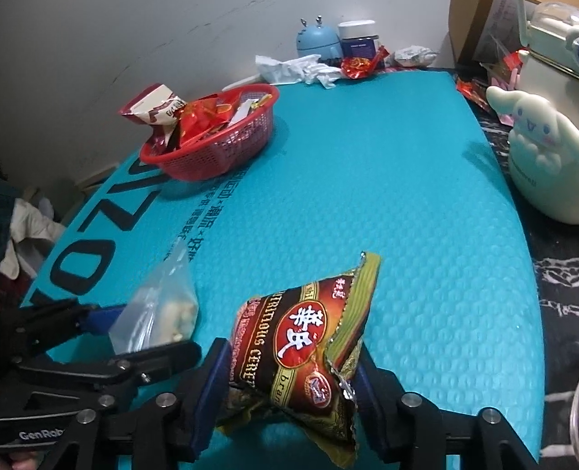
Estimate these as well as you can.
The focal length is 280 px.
Pick the nearer of point (x=416, y=194) and point (x=423, y=78).
Depth-wise, of point (x=416, y=194) and point (x=423, y=78), the nearer is point (x=416, y=194).
At what distance from the camera does point (x=139, y=109) appear?
Point (x=139, y=109) lies at roughly 278 mm from the camera.
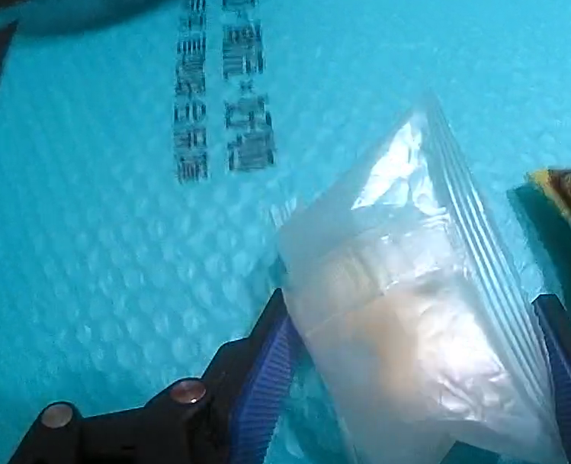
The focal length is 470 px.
Pick the nearer of point (x=280, y=333) and point (x=524, y=433).
Depth-wise, of point (x=280, y=333) and point (x=524, y=433), the nearer is point (x=524, y=433).
At what distance from the camera does point (x=328, y=83) appear?
Point (x=328, y=83) lies at roughly 163 mm from the camera.
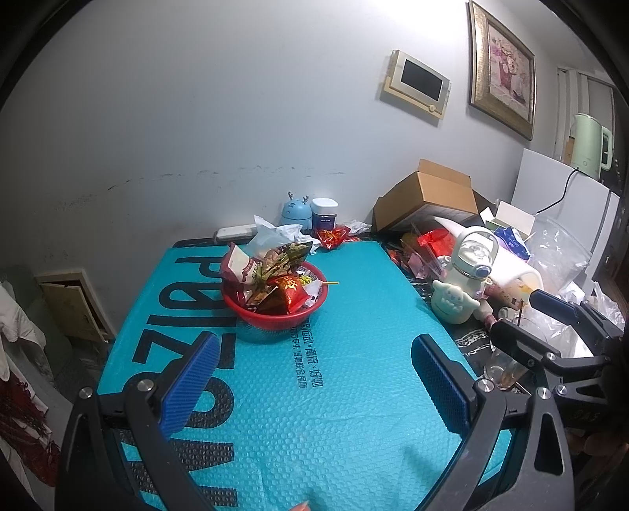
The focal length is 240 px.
Pick the nearer of point (x=206, y=239) and point (x=182, y=88).
Depth-wise, of point (x=206, y=239) and point (x=182, y=88), the nearer is point (x=182, y=88).
At what distance from the camera does point (x=375, y=390) appear?
Point (x=375, y=390) lies at roughly 301 mm from the camera.
